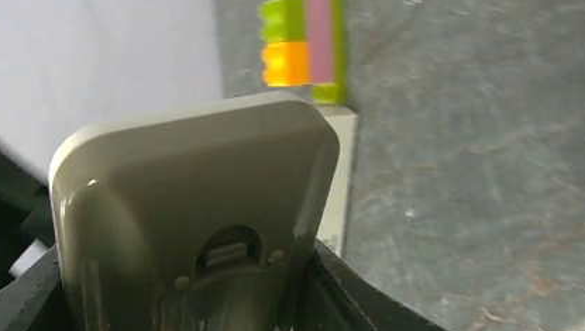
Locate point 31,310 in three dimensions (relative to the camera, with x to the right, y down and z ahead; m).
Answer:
(-0.042, 0.023, 0.092)

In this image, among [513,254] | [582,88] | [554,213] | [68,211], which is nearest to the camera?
[68,211]

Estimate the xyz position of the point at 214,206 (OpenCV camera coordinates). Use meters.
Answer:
(-0.013, 0.007, 0.099)

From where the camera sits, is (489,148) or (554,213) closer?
(554,213)

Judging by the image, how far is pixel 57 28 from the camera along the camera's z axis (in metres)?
0.73

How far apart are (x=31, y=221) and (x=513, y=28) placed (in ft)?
0.80

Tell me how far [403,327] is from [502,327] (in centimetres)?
27.3

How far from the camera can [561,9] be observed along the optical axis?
0.939 ft

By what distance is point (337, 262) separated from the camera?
12.6cm

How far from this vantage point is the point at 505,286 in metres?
0.34

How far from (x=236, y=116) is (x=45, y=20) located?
0.72 m

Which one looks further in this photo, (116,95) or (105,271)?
(116,95)

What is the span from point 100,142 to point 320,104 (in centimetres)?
39.3

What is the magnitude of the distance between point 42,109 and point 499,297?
1.934 ft

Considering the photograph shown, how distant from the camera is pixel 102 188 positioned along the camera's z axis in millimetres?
89

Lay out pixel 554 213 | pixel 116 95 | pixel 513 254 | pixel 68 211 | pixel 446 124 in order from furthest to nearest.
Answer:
1. pixel 116 95
2. pixel 446 124
3. pixel 513 254
4. pixel 554 213
5. pixel 68 211

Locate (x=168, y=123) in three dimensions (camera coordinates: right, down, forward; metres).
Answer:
(-0.020, -0.007, 0.094)

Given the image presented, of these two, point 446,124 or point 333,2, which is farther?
point 333,2

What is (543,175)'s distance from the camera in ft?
1.00

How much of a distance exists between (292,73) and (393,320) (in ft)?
1.19

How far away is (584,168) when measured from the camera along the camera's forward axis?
0.28m

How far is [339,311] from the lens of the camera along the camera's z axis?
103 millimetres

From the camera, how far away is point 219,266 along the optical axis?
0.11m
